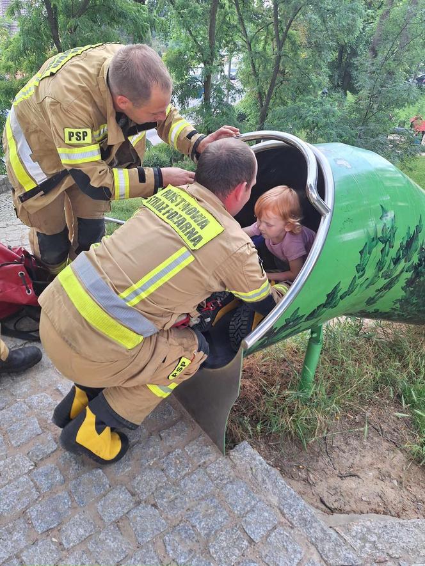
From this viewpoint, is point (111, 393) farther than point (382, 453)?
No

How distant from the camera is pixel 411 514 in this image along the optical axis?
2234 mm

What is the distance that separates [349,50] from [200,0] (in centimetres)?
594

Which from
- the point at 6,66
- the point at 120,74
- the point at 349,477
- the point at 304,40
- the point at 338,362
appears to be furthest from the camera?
the point at 304,40

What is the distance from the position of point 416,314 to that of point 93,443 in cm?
203

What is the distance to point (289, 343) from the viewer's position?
10.2ft

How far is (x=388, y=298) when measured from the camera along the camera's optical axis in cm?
243

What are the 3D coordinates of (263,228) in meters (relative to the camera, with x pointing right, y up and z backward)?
(0.28, 0.30, -2.42)

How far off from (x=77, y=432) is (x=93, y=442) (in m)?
0.09

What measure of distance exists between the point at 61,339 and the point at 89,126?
1105 mm

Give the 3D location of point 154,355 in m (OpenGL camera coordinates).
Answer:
(-0.25, -0.31, -1.86)

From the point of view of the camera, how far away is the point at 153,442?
2.19 metres

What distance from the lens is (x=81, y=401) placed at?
6.98ft

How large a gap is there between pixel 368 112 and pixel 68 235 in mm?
5862

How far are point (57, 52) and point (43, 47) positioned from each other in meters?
0.17

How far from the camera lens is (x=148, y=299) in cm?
170

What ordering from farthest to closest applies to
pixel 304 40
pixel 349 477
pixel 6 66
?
pixel 304 40 → pixel 6 66 → pixel 349 477

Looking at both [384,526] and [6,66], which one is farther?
[6,66]

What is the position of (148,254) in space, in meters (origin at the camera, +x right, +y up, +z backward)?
(-0.24, 0.11, -1.66)

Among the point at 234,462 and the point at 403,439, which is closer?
the point at 234,462

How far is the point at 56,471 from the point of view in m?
2.01

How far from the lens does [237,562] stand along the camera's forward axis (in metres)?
1.72

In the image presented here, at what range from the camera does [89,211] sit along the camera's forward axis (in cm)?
287
